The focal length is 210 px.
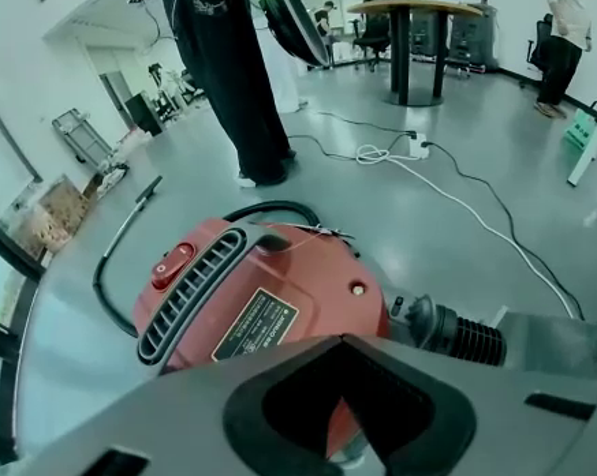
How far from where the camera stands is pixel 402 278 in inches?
21.69

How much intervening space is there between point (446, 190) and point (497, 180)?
0.30 m

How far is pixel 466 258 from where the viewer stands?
51.6cm

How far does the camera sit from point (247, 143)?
2.852 ft

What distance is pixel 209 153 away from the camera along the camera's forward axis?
1.53m

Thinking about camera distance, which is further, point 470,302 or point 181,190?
point 181,190

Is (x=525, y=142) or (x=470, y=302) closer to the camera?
(x=470, y=302)

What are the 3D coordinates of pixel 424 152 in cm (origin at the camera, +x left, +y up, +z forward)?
(-63.4, 45.5, 89.4)

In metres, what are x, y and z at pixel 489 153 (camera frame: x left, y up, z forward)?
(-1.010, 0.472, 0.775)

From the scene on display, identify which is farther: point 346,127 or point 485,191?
point 346,127

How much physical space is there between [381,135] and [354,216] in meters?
0.69

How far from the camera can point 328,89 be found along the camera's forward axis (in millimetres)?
1989

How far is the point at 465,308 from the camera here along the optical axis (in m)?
0.43

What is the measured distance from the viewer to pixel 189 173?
1.40 metres

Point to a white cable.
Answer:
(491,227)

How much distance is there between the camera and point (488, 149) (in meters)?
0.80

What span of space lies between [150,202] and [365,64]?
3764 mm

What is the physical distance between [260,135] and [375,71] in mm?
2695
